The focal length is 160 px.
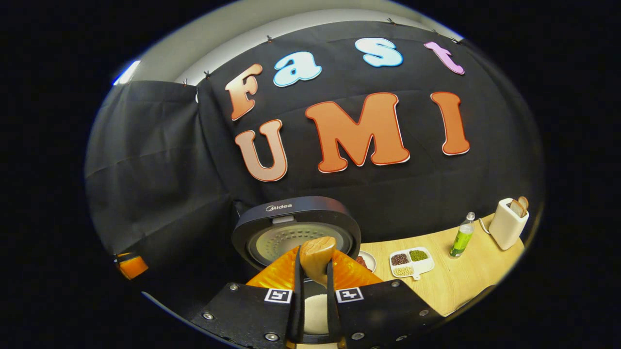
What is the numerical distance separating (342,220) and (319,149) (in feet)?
1.528

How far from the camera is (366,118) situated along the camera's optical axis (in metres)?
0.528

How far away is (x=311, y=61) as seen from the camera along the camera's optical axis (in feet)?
1.690

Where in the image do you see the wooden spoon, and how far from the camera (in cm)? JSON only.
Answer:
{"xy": [318, 252], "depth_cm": 10.5}

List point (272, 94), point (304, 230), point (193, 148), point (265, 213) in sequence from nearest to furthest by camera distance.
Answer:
point (265, 213) < point (304, 230) < point (272, 94) < point (193, 148)

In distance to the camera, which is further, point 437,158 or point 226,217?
point 226,217

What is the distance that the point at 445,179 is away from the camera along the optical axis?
483 mm

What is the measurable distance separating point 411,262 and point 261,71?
1.184 metres

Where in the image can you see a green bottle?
[461,237]

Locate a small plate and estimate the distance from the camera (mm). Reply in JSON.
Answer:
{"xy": [367, 261], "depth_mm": 492}

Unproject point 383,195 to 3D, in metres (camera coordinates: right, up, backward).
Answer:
(0.290, -0.081, -0.597)

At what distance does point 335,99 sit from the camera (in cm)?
54.5

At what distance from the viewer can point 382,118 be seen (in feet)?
1.668

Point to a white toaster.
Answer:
(507, 220)

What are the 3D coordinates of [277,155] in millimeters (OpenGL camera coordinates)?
(-167, 122, -707)

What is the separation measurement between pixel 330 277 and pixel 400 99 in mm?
658

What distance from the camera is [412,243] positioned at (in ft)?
1.705

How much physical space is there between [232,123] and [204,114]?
310 mm

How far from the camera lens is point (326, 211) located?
19.9cm

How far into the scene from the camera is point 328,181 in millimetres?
662

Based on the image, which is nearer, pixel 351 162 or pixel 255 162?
pixel 351 162
